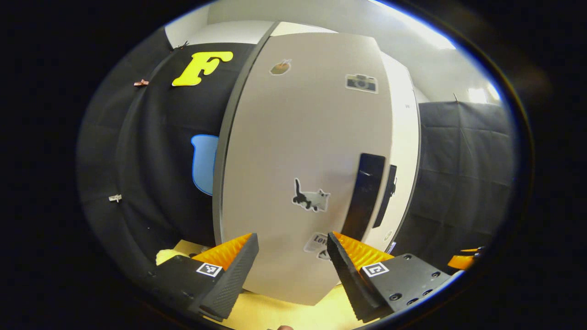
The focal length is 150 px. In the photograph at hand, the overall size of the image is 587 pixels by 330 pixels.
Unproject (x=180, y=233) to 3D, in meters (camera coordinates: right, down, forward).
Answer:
(-0.606, 0.414, 0.531)

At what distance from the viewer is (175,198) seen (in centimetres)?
52.1

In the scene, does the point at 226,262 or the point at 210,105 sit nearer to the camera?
the point at 226,262

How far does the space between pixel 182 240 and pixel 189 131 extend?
66.5cm

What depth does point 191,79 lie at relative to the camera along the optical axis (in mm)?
483

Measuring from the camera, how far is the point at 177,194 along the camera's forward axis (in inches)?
20.65

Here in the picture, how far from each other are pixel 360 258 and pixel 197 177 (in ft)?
2.199

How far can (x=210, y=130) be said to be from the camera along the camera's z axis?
558mm

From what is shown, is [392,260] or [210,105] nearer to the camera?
[392,260]

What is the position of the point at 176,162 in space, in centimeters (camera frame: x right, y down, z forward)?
(-53.4, -2.0, 51.5)

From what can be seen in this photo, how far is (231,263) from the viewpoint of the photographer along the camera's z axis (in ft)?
0.257

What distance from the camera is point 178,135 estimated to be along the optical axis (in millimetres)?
508

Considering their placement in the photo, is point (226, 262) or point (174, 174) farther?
point (174, 174)

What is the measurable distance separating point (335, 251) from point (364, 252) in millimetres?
28

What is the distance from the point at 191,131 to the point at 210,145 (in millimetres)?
126

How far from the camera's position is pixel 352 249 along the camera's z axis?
102 millimetres

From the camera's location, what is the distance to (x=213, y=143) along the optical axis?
1.859 ft

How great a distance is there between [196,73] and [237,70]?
230 millimetres

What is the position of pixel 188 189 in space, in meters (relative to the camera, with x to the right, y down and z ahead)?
(-0.482, 0.124, 0.543)

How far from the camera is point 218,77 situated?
533mm

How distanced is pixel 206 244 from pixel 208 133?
0.646 meters
